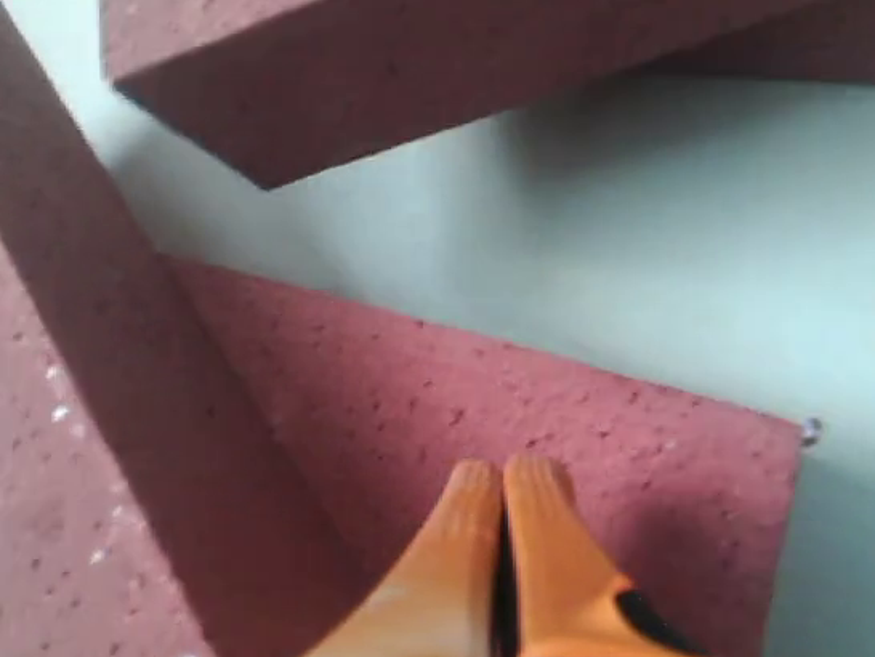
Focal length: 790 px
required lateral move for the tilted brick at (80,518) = Left.
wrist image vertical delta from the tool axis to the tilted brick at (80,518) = Up by 0.4 centimetres.
